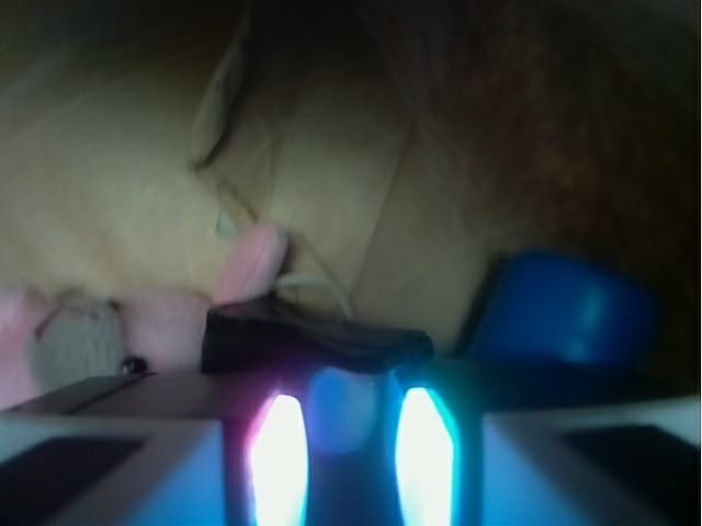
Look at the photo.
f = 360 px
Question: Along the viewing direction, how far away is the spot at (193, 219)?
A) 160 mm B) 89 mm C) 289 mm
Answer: B) 89 mm

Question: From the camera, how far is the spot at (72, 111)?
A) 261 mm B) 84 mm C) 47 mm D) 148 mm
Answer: B) 84 mm

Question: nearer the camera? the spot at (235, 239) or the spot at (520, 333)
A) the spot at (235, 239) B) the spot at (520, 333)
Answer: B) the spot at (520, 333)

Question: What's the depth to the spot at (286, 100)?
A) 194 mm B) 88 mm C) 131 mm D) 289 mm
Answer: B) 88 mm

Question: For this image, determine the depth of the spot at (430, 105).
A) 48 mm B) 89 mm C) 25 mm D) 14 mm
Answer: B) 89 mm

